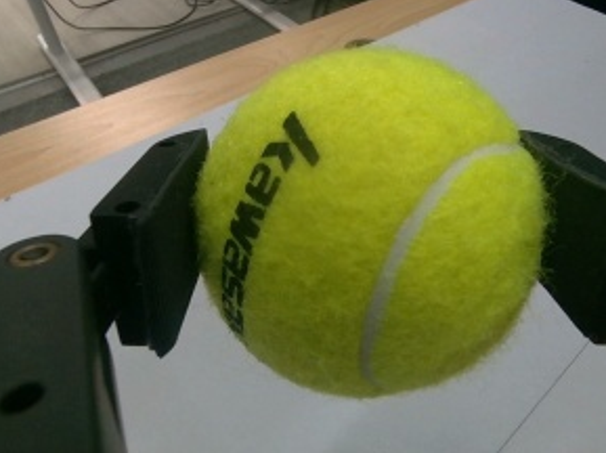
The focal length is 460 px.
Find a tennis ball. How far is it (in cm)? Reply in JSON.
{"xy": [370, 198], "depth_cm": 7.1}
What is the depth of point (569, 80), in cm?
42.3
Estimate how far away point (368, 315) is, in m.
0.074
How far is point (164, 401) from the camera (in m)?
0.210
